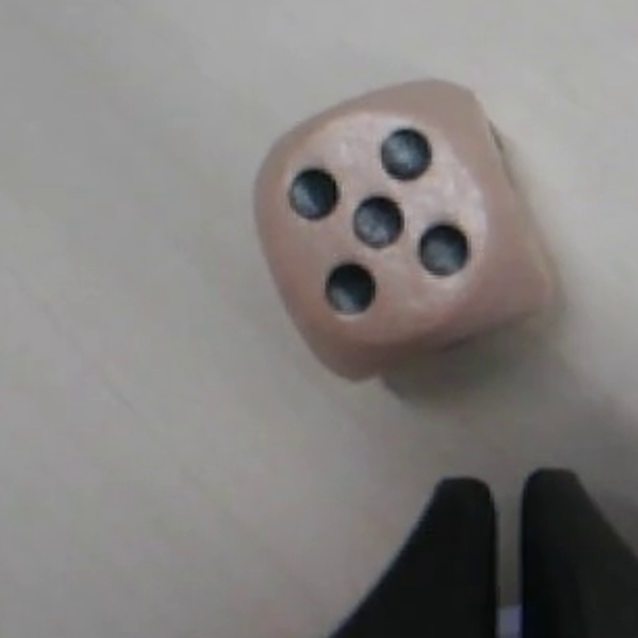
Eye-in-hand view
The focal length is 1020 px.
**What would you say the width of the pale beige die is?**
about 2.9 centimeters

